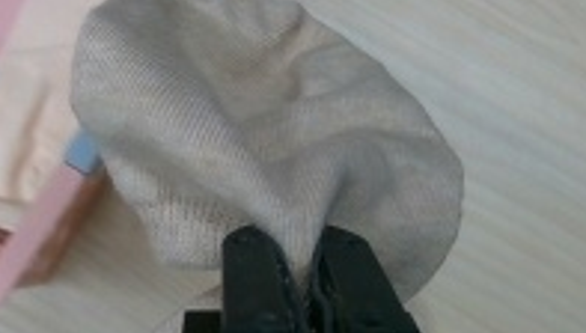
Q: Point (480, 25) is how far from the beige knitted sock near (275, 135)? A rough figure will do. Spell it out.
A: Two hundred eighteen millimetres
